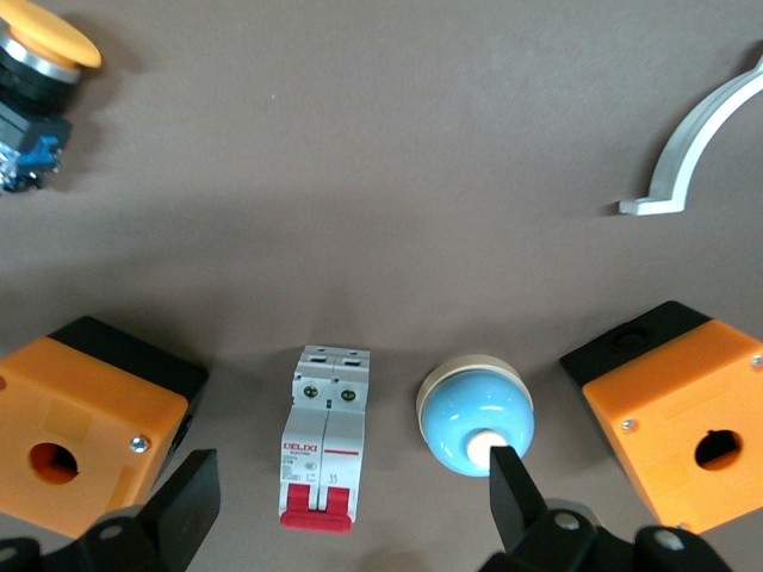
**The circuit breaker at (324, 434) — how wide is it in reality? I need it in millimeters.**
35 mm

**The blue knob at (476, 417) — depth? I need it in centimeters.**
22.7 cm

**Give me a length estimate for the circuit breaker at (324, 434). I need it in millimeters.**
88 mm

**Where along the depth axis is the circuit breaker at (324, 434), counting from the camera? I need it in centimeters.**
20.3 cm

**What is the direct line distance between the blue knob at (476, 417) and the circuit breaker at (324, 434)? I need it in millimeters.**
76 mm

